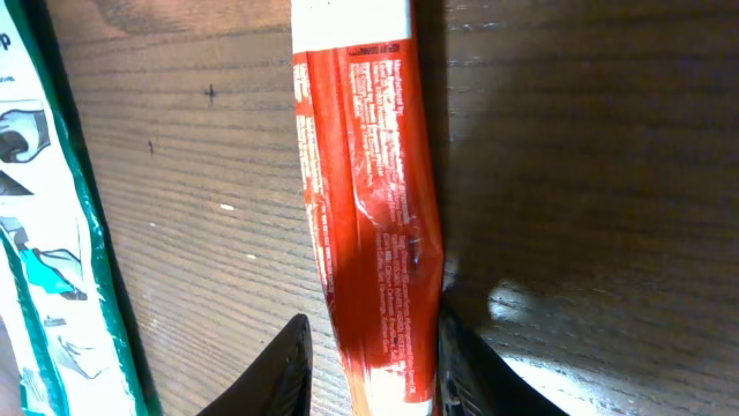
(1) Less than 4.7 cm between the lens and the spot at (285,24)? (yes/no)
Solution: No.
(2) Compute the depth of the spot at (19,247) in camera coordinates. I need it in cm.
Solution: 16.8 cm.
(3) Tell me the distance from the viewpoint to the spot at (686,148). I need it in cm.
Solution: 6.4 cm.
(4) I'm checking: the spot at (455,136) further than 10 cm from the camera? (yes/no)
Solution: No.
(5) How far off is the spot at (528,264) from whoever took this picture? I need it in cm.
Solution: 8.2 cm.
